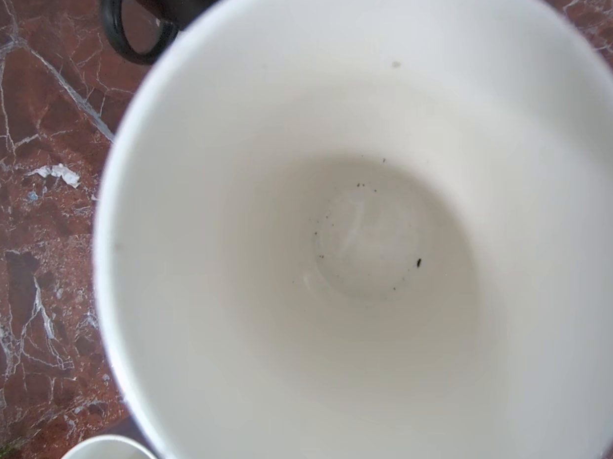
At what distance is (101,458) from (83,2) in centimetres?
37.5

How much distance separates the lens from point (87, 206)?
33.4 centimetres

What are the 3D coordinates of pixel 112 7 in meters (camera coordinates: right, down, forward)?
(-0.119, -0.131, 0.228)

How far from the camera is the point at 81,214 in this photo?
1.099 ft

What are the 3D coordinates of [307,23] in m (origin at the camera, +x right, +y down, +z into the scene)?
(0.001, -0.030, 0.053)

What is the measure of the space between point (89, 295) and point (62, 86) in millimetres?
189

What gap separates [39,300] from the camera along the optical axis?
13.28 inches

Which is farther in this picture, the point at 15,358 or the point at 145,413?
the point at 15,358

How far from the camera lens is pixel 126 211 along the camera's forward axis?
56mm

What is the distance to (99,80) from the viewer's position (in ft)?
1.129

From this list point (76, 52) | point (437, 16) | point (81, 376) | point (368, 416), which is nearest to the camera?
point (437, 16)

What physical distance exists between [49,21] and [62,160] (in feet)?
0.446

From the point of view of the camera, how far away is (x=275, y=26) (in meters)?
0.053

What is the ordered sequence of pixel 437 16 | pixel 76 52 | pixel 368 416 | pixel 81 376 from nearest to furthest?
pixel 437 16, pixel 368 416, pixel 81 376, pixel 76 52

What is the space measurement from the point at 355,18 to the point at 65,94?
1.281ft

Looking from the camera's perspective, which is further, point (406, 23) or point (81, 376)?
point (81, 376)

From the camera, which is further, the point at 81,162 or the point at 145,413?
the point at 81,162

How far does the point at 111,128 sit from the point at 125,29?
9.0 centimetres

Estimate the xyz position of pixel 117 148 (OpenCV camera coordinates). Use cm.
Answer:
(-2.8, -1.1, 5.4)

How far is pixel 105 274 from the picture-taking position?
0.180 feet

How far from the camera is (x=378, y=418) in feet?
0.242

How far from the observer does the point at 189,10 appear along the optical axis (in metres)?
0.257

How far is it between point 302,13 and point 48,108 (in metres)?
0.395
